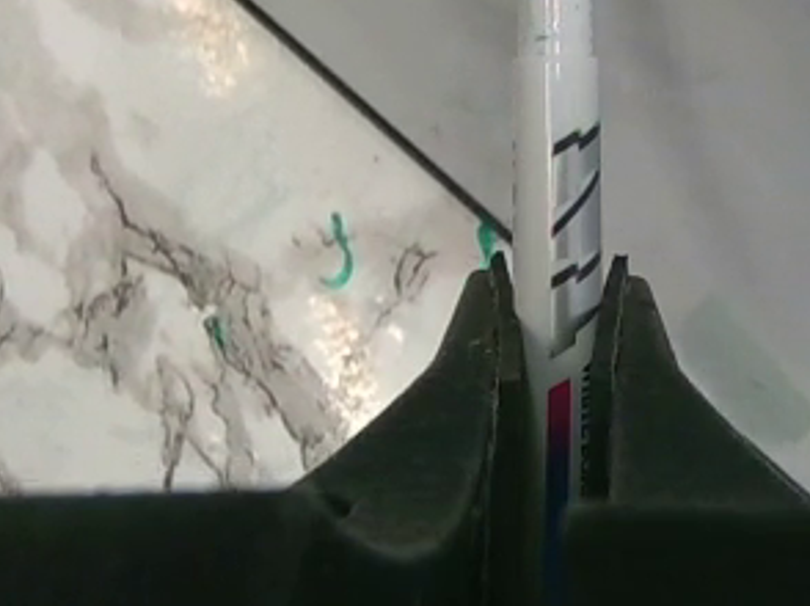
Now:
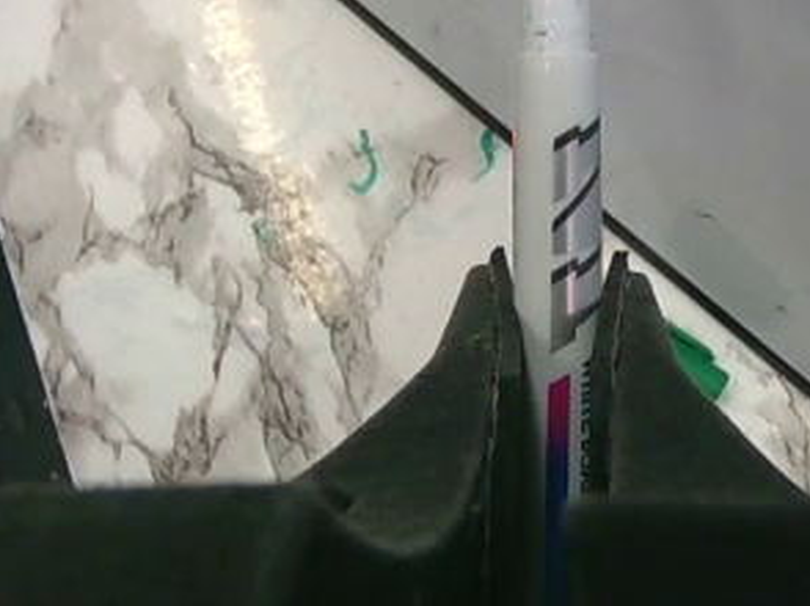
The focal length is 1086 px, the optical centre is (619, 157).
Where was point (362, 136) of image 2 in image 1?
[334, 221]
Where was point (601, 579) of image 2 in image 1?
on the gripper
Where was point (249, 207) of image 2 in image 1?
[198, 302]
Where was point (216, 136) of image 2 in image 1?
[152, 213]
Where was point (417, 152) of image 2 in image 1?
[401, 244]
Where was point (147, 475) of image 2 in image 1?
hidden
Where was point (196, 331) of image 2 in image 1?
[142, 442]
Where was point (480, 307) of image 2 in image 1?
on the gripper
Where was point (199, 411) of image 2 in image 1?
hidden
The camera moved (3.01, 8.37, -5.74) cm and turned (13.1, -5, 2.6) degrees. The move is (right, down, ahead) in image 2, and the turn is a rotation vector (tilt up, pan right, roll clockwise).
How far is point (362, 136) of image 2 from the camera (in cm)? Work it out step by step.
Match in image 1: (334, 221)
Lens distortion: small
Corrected for the turn = (334, 221) rotated by (-13.1, 5, -2.6) degrees = (433, 486)
Disparity in y = 486 − 136 = 350 px
Pixels from centre = 486 − 157 = 329 px
Depth = (focal length × move down − pixels from centre × move ahead) ÷ disparity = (1086 × 8.37 − 329 × (-5.74)) ÷ 350 = (9089.82 − (-1888.46)) ÷ 350 = 10978.28 ÷ 350 = 31.4 cm
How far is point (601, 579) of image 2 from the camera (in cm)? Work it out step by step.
Match in image 1: it moves with the camera, so can't triangulate
Depth ≈ 3.4 cm
